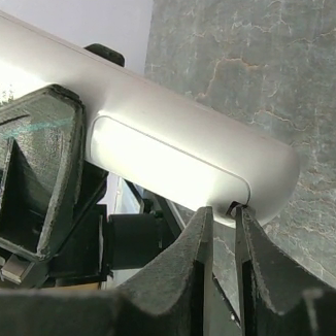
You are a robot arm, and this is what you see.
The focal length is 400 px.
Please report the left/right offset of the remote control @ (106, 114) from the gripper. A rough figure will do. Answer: Best guess: 38 mm left.
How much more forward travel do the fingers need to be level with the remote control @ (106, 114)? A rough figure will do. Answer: Estimated 19 mm.
